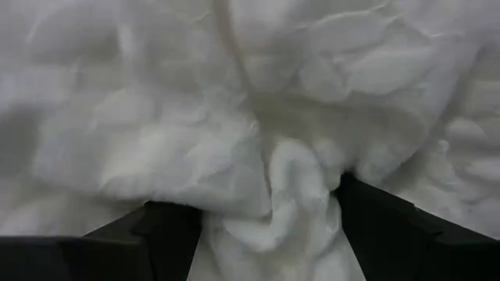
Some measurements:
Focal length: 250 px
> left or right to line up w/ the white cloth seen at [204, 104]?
left
